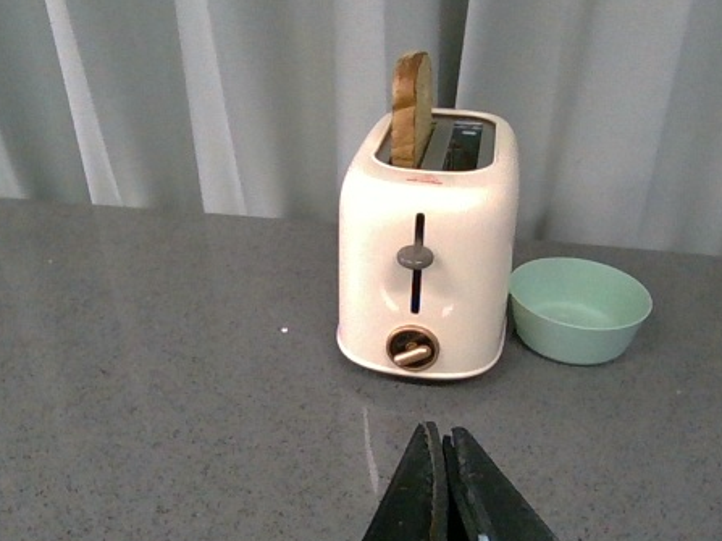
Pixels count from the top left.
[request] Is the surface at x=218, y=252 at a shallower depth than the surface at x=370, y=154?
[reply] no
[request] Distance from camera: which is greater, the surface at x=493, y=394 or the surface at x=23, y=92?
[reply] the surface at x=23, y=92
[request] The surface at x=430, y=454 further away than the surface at x=31, y=109?
[reply] no
[request] Give an estimate of the distance between the surface at x=370, y=154 and the surface at x=493, y=394. A rough figure will do. Say it as you would aloud.
[reply] eight inches
[request] From the camera, how far is the surface at x=275, y=54? A rough figure will do. Say it as you would aloud.
[reply] twenty-eight inches
